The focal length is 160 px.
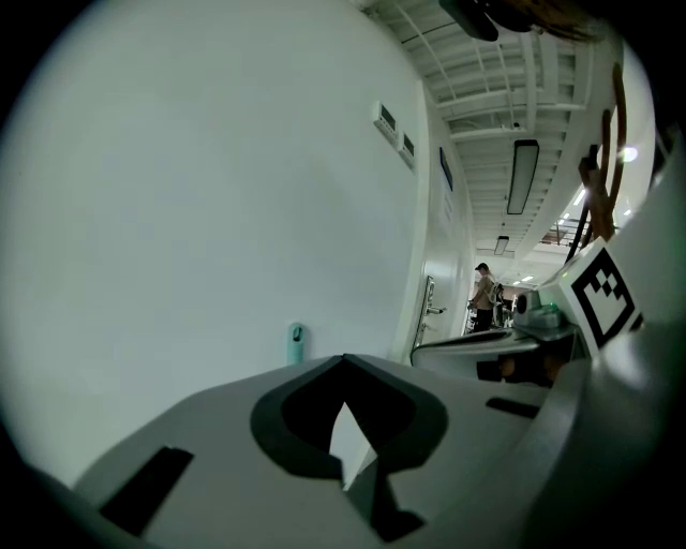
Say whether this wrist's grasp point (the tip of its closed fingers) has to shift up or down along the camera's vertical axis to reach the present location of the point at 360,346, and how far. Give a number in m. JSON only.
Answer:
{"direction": "down", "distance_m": 0.104}

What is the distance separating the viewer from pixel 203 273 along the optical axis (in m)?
0.132

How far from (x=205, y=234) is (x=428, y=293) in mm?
651

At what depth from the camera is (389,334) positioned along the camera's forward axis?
42.2 centimetres

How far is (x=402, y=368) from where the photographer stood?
8.1 cm

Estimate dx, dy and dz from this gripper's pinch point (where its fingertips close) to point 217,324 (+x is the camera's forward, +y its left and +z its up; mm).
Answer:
(35, 143, 0)

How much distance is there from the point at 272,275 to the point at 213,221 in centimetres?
8.8

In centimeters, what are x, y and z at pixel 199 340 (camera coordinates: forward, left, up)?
(13.1, 15.1, -7.0)

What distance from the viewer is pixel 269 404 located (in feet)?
0.159

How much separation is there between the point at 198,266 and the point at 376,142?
1.293 ft

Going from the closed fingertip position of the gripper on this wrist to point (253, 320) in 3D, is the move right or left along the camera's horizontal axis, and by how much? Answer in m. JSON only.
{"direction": "left", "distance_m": 0.114}

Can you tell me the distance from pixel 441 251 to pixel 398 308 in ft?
1.421

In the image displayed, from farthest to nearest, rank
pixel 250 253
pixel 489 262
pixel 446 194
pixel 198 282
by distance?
1. pixel 489 262
2. pixel 446 194
3. pixel 250 253
4. pixel 198 282

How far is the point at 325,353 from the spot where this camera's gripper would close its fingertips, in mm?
176

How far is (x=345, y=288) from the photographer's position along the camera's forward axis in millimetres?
279

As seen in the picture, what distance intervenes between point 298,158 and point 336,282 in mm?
192

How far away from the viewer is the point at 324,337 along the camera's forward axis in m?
0.256

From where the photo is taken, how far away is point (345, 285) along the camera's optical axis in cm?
27.8

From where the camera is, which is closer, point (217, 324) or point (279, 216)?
point (217, 324)

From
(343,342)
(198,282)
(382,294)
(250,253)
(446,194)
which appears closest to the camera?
(198,282)

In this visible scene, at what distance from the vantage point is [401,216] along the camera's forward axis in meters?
0.389

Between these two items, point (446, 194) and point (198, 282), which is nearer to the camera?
point (198, 282)

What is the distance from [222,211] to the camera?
0.138 meters

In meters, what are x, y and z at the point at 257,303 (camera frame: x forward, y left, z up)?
(0.177, 0.100, -0.035)

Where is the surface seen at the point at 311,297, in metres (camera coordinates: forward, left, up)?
(0.230, 0.046, -0.034)

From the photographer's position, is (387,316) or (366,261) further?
(387,316)

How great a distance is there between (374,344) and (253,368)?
0.920 feet
